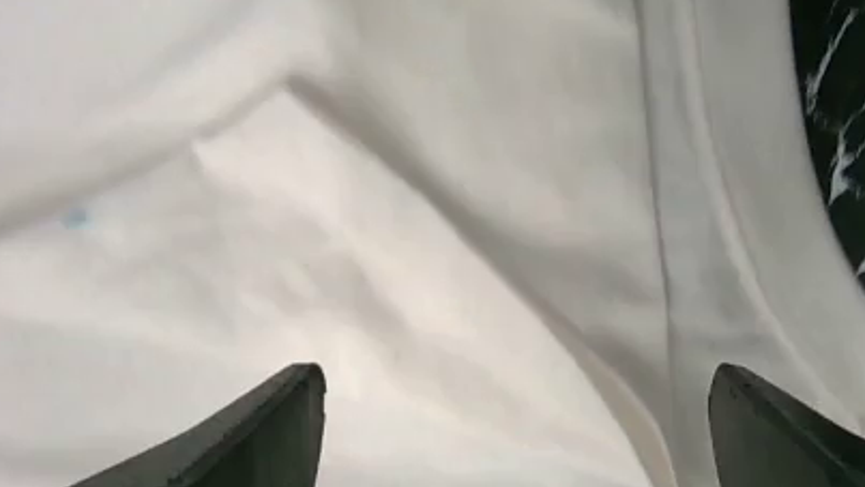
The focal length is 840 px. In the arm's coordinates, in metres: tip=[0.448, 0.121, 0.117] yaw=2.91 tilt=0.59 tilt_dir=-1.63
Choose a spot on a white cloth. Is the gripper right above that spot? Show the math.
White cloth: at (292, 65)
Going straight down, the gripper lands at: (557, 241)
Gap right in the image ≈ -0.076 m
Gap up in the image ≈ 0.051 m
Image right, in the arm's axes = (cos(yaw), sin(yaw)) = (cos(2.91), sin(2.91)) = (-0.973, 0.230)
Image up, in the arm's axes = (-sin(yaw), cos(yaw)) = (-0.230, -0.973)
Move = gap right × image right + gap up × image up = -0.076 × (-0.973, 0.230) + 0.051 × (-0.230, -0.973) = (0.062, -0.067) m
New position = tip + move = (0.448, 0.121) + (0.062, -0.067) = (0.510, 0.054) m
Distance to move = √(0.062² + (-0.067)²) = 0.091 m
Lined up (within 0.02 m)? 0.091 ≥ 0.02, so no
